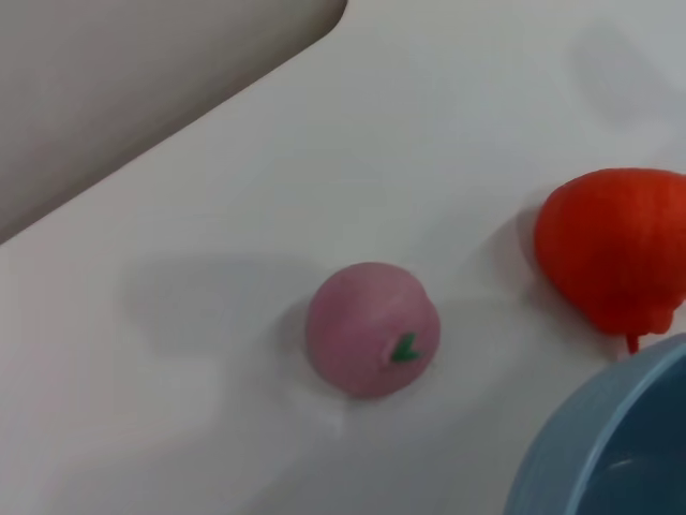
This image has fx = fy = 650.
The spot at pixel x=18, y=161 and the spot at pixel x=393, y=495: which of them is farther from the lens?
The spot at pixel x=18, y=161.
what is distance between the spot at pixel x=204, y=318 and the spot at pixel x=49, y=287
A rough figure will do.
Approximately 3 inches.
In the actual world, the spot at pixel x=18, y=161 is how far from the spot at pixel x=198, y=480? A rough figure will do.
Approximately 8 inches.
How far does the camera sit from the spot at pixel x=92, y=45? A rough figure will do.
Approximately 13 inches.
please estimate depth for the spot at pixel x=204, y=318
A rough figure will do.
Approximately 13 inches.
